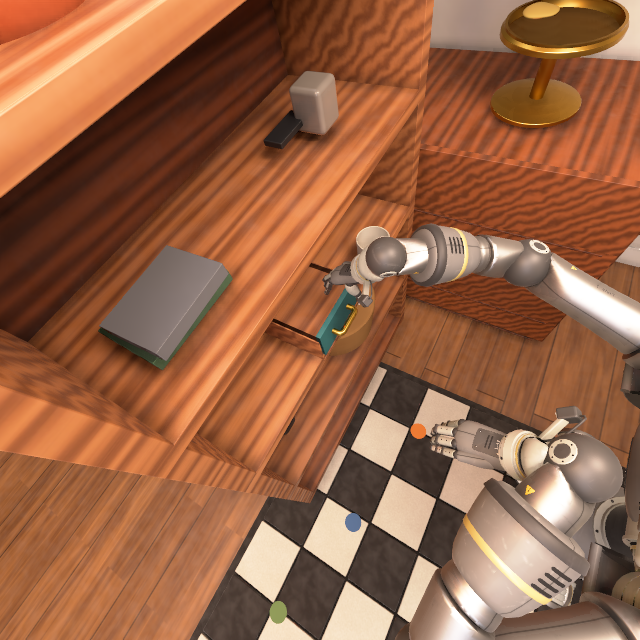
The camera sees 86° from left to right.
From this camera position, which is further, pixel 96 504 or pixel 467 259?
pixel 96 504

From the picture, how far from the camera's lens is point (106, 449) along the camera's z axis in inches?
15.66

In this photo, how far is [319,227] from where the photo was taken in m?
0.677

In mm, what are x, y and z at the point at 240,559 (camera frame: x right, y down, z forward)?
(-343, 1034, 1474)

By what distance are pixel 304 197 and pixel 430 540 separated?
1.414 meters

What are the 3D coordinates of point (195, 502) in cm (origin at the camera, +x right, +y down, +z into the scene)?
(-59.5, 87.2, 163.1)

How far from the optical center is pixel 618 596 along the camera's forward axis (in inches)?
18.90

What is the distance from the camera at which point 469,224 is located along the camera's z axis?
1.335 meters

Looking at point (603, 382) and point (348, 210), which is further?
point (603, 382)

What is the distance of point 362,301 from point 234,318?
23.4 cm

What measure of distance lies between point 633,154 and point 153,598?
2402 millimetres

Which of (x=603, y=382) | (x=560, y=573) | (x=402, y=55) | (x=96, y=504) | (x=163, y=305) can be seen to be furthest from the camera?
(x=96, y=504)

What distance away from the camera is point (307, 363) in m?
0.953

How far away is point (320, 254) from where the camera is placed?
3.744ft

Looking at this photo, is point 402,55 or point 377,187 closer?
point 402,55

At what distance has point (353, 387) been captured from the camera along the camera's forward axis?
5.578ft

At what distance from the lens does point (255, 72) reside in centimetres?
89.6

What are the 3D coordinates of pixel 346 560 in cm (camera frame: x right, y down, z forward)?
(10.8, 98.5, 139.8)

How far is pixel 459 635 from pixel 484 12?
1885mm

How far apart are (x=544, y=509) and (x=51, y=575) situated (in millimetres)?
2145

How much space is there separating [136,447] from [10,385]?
0.601ft

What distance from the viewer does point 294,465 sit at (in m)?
1.224

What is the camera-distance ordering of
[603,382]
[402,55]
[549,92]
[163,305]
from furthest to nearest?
[603,382], [549,92], [402,55], [163,305]
